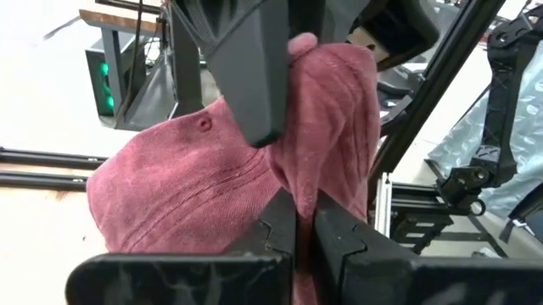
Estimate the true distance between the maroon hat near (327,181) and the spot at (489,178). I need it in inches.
24.5 inches
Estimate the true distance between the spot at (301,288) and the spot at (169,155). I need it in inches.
3.0 inches
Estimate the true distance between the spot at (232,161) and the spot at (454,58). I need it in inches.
15.8 inches
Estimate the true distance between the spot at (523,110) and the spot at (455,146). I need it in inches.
20.2 inches
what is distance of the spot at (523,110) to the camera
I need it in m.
1.733 meters
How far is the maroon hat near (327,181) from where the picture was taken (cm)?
10.0 centimeters
